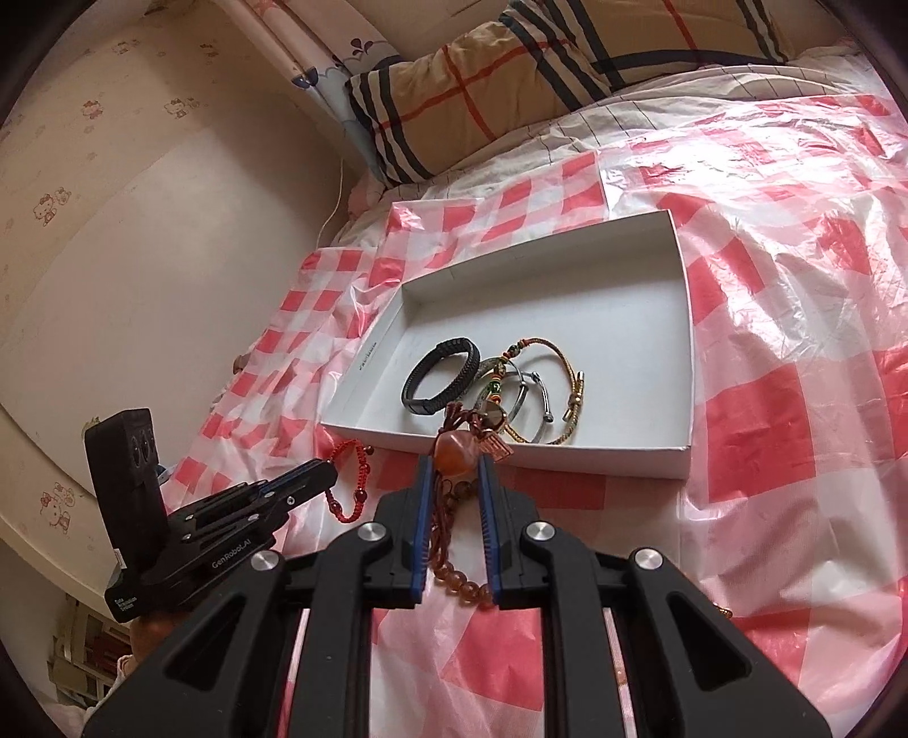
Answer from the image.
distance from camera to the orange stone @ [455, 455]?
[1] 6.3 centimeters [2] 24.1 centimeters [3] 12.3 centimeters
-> 3
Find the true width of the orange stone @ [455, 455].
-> 1.7 centimeters.
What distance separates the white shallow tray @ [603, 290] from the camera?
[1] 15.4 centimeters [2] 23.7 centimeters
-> 2
